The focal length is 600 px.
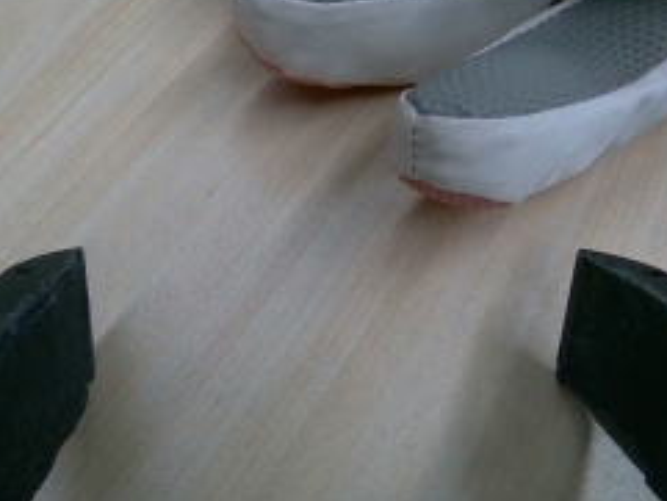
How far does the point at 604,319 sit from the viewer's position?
0.275 feet

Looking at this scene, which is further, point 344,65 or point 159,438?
point 344,65

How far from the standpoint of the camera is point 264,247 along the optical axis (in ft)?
0.377

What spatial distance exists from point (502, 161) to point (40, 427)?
0.079 metres

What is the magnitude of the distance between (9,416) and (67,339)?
16mm

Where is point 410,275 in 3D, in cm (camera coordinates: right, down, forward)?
(1.4, 0.5, 11.5)

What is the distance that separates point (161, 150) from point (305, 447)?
2.60 inches

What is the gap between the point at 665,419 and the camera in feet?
0.248

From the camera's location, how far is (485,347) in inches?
4.35

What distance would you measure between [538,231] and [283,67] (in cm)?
6.0

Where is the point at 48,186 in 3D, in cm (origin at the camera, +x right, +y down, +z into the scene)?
(-5.8, -1.3, 11.6)

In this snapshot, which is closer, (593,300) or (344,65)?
(593,300)

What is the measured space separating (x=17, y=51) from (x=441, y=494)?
129mm

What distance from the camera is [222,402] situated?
101 millimetres

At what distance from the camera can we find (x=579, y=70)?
0.107 metres

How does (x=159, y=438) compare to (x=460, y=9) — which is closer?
(x=159, y=438)

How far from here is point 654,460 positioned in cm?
7.8

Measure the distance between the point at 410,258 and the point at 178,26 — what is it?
0.078 meters

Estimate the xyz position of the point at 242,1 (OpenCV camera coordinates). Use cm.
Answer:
(-1.8, -4.8, 11.5)

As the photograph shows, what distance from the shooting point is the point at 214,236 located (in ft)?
0.377

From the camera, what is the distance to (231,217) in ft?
0.385
